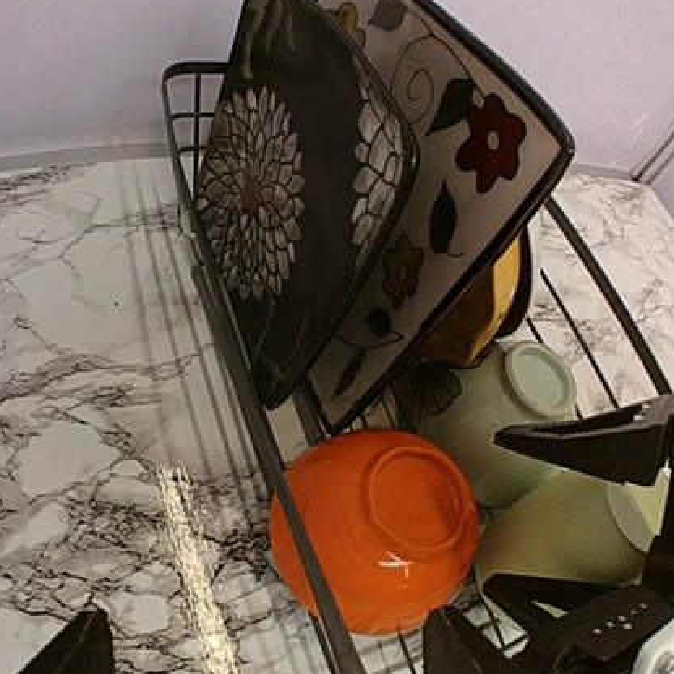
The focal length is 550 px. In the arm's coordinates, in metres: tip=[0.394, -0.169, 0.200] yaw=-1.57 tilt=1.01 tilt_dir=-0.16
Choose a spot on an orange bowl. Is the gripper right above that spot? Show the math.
Orange bowl: pixel (384, 501)
Spot straight below the gripper: (178, 657)
Offset right in the picture ≈ 0.085 m
Offset up in the picture ≈ 0.069 m
Picture right, in the arm's axes = (cos(yaw), sin(yaw)) = (cos(-1.57), sin(-1.57)) = (0.001, -1.000)
Picture up, in the arm's axes = (-sin(yaw), cos(yaw)) = (1.000, 0.001)
Move = offset right * picture right + offset up * picture up = 0.085 * (0.001, -1.000) + 0.069 * (1.000, 0.001) = (0.069, -0.085) m
New position = tip + move = (0.394, -0.169) + (0.069, -0.085) = (0.463, -0.254) m
Length of the move = sqrt(0.069^2 + (-0.085)^2) = 0.109 m
Lined up (within 0.02 m)? 0.109 >= 0.02, so no
